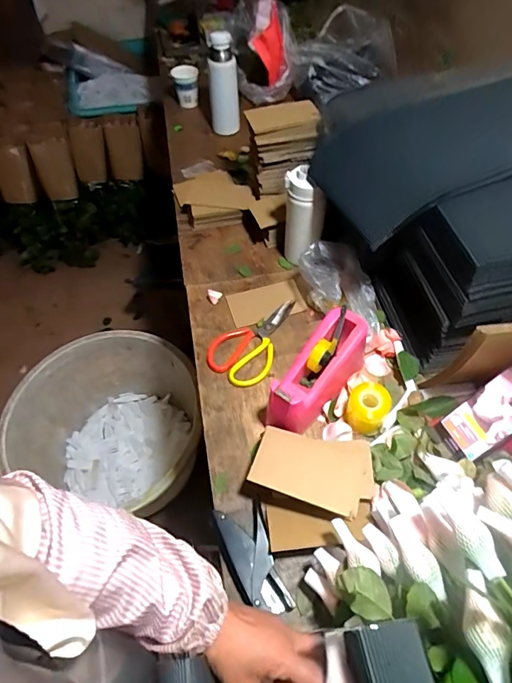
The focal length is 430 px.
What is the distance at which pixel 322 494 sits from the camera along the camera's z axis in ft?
1.825

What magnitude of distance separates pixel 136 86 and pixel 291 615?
7.586 ft

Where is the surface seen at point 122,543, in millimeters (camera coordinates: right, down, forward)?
(-123, 186, 394)

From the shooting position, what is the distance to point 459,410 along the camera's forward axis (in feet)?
2.089

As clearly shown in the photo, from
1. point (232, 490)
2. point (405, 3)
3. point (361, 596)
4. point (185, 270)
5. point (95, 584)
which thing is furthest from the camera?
point (405, 3)

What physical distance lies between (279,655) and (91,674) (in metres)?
0.175

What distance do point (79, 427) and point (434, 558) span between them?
4.102ft

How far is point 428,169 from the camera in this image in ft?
2.189

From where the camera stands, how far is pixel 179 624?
0.411 metres

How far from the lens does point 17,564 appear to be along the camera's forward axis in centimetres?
28.5

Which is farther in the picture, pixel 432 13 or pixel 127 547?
pixel 432 13

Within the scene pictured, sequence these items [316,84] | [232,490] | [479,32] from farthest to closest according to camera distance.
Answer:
[479,32], [316,84], [232,490]

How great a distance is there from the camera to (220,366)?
71.3cm

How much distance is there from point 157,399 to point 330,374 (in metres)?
0.961

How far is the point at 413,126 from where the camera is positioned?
0.667 metres

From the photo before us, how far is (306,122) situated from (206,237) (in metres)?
0.297

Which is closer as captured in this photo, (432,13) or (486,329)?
(486,329)

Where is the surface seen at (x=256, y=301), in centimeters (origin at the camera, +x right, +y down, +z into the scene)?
(0.1, -7.5, 79.5)

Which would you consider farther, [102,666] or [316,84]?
[316,84]

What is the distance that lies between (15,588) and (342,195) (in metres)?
0.671

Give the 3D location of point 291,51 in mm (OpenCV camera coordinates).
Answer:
(98, -794, 1169)

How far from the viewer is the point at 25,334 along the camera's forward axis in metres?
1.844

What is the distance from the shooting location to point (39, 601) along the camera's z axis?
328mm
